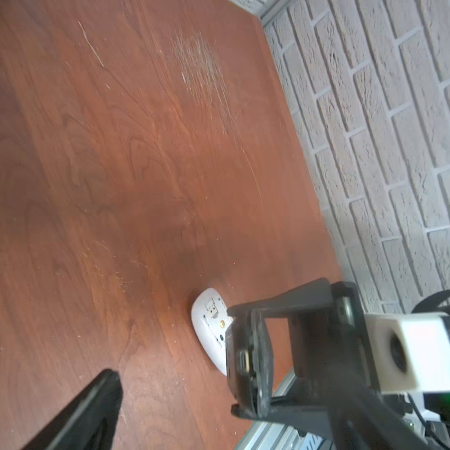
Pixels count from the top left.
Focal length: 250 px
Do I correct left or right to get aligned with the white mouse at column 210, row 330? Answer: Left
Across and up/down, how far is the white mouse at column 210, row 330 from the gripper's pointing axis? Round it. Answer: Left: 2 centimetres, down: 16 centimetres
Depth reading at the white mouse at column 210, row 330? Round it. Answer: 32 centimetres
